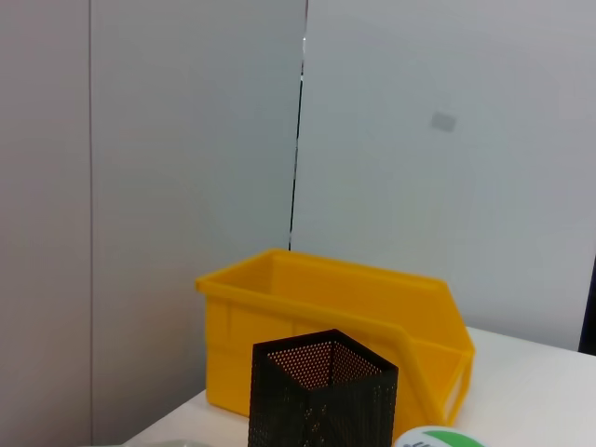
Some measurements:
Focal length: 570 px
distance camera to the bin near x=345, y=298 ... 22 in
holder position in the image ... x=321, y=396
